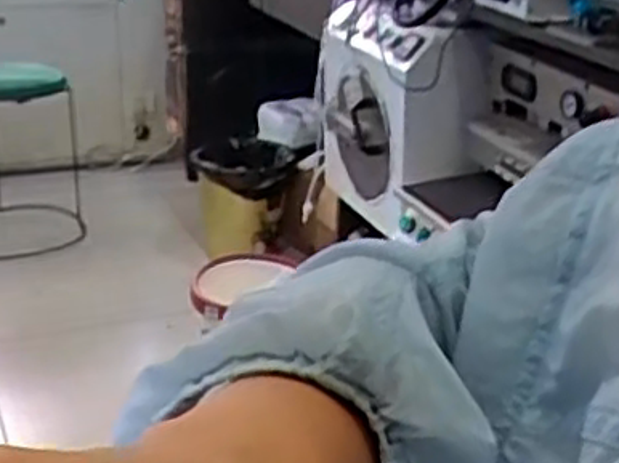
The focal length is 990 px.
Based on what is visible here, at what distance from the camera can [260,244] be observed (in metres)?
2.42

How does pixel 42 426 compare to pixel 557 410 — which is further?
pixel 42 426

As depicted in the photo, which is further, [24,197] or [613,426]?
[24,197]

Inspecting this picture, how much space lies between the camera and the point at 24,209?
103.94 inches

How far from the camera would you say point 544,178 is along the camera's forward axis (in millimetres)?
322

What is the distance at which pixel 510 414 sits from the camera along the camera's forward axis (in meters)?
0.31

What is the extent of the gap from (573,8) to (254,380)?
1212 mm

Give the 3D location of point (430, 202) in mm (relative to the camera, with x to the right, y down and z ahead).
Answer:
(197, -47, 1610)

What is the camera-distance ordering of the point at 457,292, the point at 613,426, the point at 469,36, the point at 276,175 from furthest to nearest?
the point at 276,175 → the point at 469,36 → the point at 457,292 → the point at 613,426

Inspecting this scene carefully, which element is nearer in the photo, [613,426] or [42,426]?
[613,426]

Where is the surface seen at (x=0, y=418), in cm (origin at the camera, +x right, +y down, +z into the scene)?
(-60.0, 36.5, 190.8)

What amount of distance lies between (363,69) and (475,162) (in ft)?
1.08

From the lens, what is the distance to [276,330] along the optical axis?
28.3 centimetres

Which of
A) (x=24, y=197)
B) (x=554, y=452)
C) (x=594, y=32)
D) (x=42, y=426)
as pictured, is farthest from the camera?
(x=24, y=197)

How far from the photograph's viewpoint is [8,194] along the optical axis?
8.959ft

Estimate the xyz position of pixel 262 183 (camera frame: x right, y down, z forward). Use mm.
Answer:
(-111, -112, 2315)

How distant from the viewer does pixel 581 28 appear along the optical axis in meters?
1.37

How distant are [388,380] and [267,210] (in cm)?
209.1

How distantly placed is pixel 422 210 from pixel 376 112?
250mm

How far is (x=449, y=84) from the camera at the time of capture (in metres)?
1.62

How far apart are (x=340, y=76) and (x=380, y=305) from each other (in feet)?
5.34

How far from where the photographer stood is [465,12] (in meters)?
1.62

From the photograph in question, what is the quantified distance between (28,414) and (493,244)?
5.945 ft
